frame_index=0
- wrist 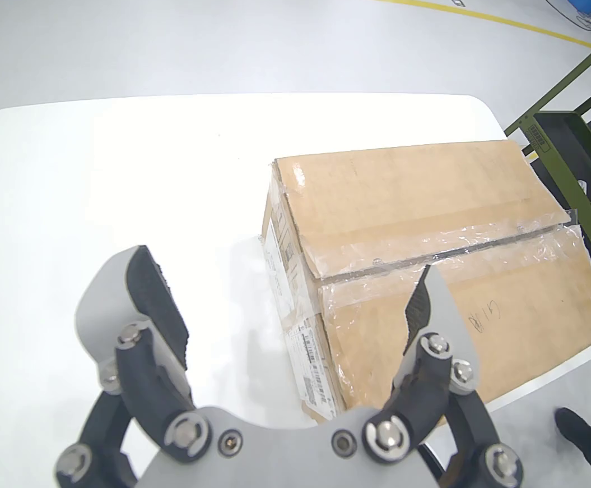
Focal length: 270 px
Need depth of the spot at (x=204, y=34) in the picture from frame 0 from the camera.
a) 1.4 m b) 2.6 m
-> a)
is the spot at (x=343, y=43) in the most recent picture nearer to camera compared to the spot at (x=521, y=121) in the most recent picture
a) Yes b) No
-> b)
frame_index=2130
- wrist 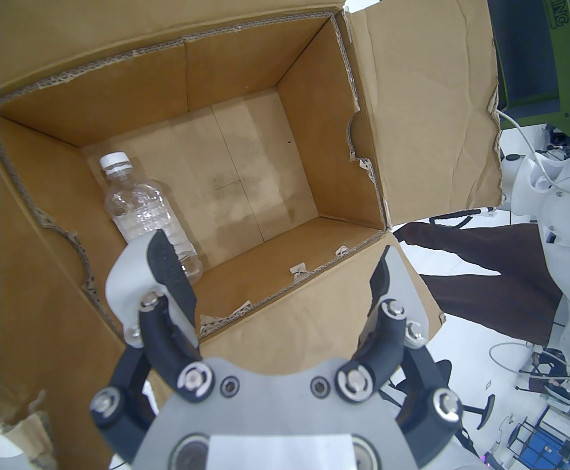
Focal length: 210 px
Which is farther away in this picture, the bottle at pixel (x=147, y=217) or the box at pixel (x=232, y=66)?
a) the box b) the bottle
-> b)
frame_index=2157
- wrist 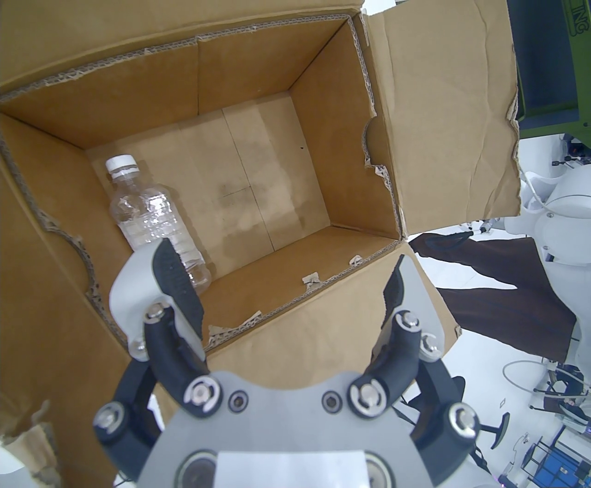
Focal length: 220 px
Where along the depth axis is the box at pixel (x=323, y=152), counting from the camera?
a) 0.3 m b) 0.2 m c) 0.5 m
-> a)
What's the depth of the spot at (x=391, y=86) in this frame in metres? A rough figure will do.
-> 0.2 m
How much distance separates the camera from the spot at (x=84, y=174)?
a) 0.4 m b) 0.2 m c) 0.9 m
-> b)
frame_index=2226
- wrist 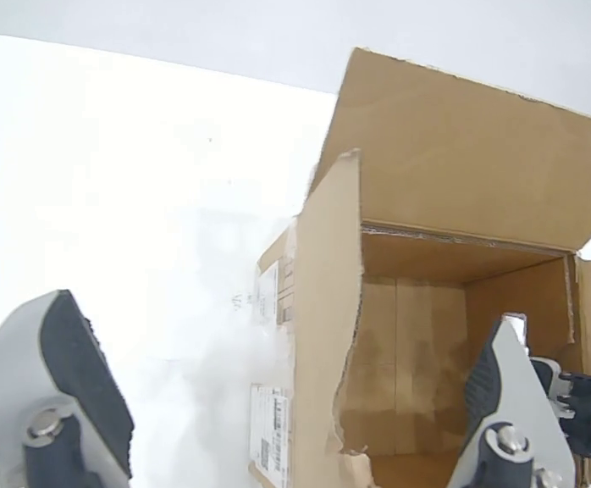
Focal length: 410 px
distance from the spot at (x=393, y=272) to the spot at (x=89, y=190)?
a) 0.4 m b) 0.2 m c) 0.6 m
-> a)
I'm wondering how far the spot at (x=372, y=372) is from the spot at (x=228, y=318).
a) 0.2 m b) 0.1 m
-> a)
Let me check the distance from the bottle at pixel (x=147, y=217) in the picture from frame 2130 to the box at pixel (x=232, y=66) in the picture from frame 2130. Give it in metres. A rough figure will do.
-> 0.2 m
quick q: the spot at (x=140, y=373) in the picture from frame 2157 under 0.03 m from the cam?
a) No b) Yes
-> a)
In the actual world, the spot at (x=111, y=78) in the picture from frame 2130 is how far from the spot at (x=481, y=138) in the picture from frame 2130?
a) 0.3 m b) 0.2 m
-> a)
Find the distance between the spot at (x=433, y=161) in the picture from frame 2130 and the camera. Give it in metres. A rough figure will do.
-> 0.2 m
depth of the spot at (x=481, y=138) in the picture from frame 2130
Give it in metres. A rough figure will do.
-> 0.2 m
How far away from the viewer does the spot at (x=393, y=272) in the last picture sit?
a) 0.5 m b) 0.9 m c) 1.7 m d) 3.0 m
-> a)
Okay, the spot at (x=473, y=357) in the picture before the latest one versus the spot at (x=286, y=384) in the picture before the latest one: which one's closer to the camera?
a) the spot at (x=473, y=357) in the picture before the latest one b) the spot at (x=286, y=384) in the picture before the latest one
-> b)
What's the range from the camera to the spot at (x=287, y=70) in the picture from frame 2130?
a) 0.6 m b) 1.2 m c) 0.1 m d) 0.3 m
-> d)
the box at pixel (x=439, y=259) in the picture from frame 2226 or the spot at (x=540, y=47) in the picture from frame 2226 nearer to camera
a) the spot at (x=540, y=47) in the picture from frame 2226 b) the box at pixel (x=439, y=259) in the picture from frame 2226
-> b)
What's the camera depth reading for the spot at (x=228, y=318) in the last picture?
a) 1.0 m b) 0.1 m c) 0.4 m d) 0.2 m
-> c)
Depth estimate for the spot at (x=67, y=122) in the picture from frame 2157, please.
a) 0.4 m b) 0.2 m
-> b)
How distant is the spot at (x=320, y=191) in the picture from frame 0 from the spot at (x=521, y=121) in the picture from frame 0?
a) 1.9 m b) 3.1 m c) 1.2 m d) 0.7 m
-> c)
